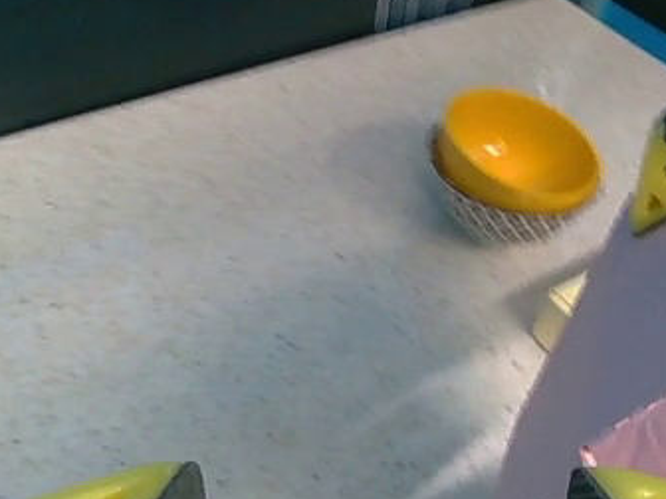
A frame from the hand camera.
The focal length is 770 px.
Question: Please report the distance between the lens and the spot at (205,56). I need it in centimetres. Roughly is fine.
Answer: 63

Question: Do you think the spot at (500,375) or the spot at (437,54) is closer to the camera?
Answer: spot at (500,375)

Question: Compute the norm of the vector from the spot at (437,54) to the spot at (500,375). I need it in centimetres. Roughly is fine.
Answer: 35

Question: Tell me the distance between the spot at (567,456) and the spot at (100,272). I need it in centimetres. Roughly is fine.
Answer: 37

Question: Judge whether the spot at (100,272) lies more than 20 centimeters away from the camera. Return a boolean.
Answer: true

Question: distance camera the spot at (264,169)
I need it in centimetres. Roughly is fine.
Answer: 57

